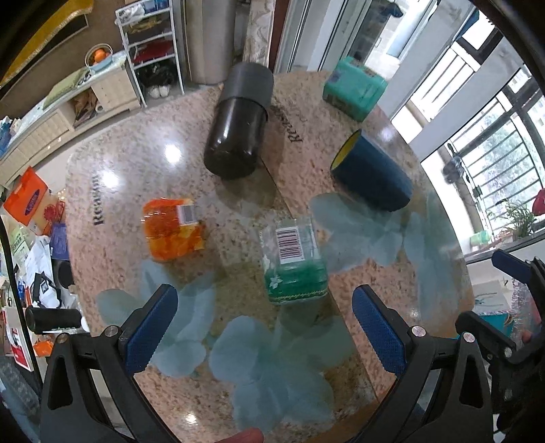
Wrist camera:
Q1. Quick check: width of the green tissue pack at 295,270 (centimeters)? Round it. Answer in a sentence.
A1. I'd estimate 6cm.

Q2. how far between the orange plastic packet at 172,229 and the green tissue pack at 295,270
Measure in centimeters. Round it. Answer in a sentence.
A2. It comes to 12cm.

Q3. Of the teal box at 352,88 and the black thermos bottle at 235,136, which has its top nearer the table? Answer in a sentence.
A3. The black thermos bottle is less tall.

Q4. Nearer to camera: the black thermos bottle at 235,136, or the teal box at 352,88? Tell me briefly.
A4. The black thermos bottle, by the look of it.

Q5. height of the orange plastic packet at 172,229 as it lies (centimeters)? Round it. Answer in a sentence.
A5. It's 6cm tall.

